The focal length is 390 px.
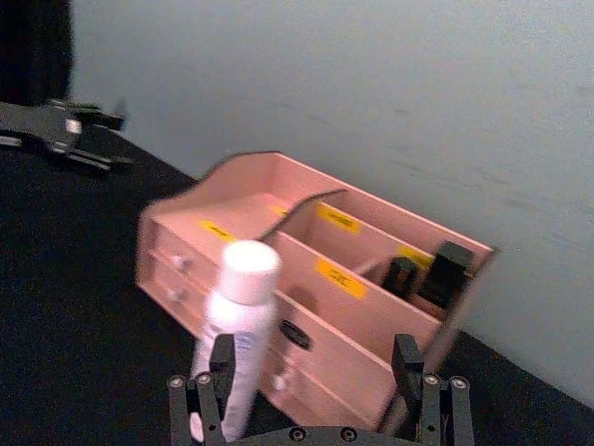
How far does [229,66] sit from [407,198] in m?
0.360

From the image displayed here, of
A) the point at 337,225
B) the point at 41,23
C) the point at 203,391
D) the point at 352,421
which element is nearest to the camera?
the point at 203,391

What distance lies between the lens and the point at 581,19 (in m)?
0.355

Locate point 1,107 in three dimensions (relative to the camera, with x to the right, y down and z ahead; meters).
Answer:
(-0.286, -0.112, 0.376)

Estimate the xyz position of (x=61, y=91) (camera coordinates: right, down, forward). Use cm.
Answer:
(-56.7, -31.6, 93.5)

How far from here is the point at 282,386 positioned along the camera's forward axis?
0.306m

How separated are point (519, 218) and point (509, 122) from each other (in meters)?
0.102

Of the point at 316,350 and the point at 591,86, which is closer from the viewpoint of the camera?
the point at 316,350

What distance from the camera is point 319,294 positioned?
34.9 centimetres

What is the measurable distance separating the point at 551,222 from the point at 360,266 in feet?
0.675

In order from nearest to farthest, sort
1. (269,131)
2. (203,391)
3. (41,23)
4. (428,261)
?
(203,391)
(428,261)
(269,131)
(41,23)

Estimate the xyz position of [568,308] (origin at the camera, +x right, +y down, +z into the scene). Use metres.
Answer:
(0.286, 0.090, 0.410)

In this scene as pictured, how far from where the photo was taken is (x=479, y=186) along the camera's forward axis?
43.9 cm

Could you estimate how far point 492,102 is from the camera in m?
0.413

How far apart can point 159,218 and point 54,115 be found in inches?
6.29

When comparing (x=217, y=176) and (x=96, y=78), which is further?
(x=96, y=78)

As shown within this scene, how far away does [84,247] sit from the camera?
1.475 ft

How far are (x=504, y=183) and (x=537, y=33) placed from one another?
0.148 metres

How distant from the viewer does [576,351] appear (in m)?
0.414

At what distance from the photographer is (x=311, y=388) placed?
1.001 ft

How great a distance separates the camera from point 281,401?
1.028ft

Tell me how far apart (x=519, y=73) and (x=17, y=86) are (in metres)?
0.985
